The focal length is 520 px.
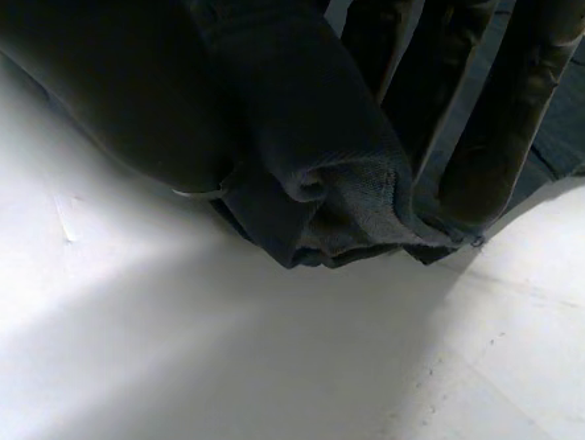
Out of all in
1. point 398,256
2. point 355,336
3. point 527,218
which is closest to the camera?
point 355,336

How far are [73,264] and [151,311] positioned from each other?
1.02 inches

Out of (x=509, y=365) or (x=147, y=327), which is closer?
(x=147, y=327)

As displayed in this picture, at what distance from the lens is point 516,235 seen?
23.7cm

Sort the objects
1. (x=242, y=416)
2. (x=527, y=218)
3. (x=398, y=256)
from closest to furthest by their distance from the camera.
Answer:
(x=242, y=416)
(x=398, y=256)
(x=527, y=218)

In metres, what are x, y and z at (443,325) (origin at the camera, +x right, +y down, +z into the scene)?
(0.052, 0.036, 0.177)

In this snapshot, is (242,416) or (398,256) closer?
(242,416)

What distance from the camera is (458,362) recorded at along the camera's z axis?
167 millimetres

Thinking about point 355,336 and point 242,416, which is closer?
point 242,416

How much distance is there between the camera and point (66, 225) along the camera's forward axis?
156mm

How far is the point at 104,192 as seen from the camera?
0.171 m

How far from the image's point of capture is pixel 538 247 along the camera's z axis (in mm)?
235

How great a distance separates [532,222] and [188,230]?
6.75 inches

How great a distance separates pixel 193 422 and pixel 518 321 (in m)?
0.127

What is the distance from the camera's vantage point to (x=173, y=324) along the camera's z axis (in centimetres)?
14.3

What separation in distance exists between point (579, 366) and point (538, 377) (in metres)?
0.023

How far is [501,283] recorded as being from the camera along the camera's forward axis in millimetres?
206

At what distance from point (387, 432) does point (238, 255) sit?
70 millimetres

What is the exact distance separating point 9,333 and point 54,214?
4.2 cm

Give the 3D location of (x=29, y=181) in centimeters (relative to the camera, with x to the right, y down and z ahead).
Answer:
(-8.2, -1.2, 16.4)

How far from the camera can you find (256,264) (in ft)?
0.558

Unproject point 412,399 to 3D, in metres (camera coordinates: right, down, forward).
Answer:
(0.035, 0.052, 0.151)

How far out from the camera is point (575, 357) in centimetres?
18.7
